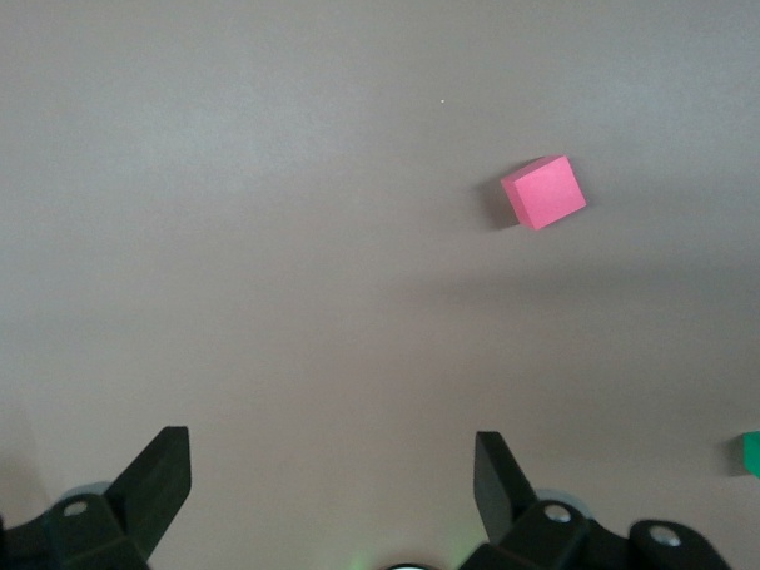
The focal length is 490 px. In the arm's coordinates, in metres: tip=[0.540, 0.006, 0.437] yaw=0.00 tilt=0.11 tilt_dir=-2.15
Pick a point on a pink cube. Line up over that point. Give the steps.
Pink cube: at (544, 193)
Spot straight below the gripper: (377, 259)
Gap right in the picture ~ 0.180 m
Gap up in the picture ~ 0.078 m
Picture right, in the arm's axes = (cos(yaw), sin(yaw)) = (cos(0.00), sin(0.00)) = (1.000, 0.000)
Picture up, in the arm's axes = (-sin(yaw), cos(yaw)) = (0.000, 1.000)
Move = gap right * picture right + gap up * picture up = 0.180 * (1.000, 0.000) + 0.078 * (0.000, 1.000) = (0.180, 0.078) m
New position = tip + move = (0.540, 0.006) + (0.180, 0.078) = (0.720, 0.084) m
Distance to move = sqrt(0.180**2 + 0.078**2) = 0.196 m
Lined up before moving (within 0.02 m)? 0.196 >= 0.02, so no
